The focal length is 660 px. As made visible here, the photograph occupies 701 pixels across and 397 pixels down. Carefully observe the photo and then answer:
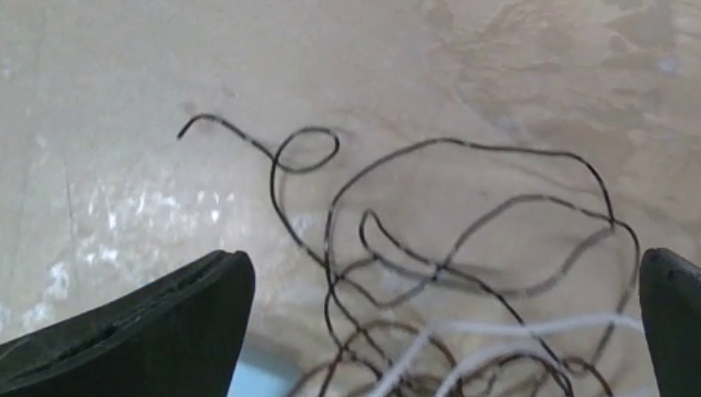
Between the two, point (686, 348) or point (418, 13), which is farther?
point (418, 13)

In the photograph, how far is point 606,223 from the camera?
0.784ft

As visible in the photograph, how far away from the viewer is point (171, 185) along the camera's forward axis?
0.242m

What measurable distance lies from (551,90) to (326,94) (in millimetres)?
83

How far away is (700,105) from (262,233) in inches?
6.76

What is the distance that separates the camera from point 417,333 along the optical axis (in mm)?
243

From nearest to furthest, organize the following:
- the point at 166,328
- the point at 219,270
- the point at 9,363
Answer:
the point at 9,363 < the point at 166,328 < the point at 219,270

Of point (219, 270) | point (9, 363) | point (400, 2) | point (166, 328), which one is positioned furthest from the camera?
point (400, 2)

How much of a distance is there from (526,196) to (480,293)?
40 mm

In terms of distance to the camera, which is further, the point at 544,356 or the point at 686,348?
the point at 544,356

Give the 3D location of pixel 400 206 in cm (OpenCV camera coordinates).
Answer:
(1.9, 0.3, 24.1)

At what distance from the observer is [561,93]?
237 millimetres

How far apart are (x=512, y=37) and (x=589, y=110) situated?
40mm

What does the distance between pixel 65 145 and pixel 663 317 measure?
0.201 meters

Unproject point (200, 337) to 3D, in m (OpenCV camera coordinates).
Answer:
(-0.026, 0.025, 0.129)

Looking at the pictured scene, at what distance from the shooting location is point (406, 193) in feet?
0.789

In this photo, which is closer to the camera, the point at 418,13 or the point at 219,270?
the point at 219,270

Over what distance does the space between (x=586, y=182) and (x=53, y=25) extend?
195 mm

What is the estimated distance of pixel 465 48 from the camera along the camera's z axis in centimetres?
23.7

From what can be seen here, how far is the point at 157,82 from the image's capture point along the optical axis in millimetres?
241

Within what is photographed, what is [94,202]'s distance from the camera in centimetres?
24.3

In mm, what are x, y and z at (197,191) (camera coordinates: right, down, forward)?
(-51, -3, 242)

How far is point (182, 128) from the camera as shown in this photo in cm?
24.1
